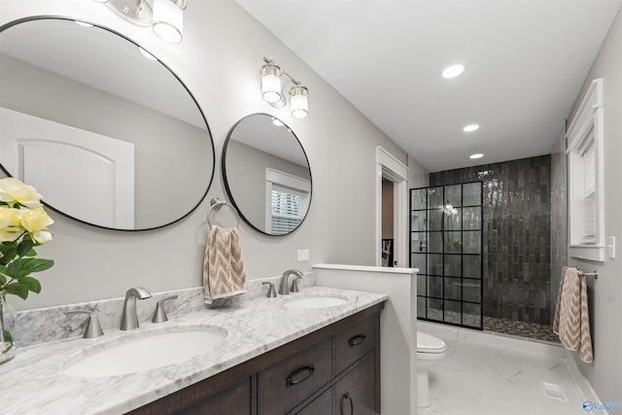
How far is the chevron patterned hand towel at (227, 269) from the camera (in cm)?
131.8
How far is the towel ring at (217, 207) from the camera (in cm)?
140.1
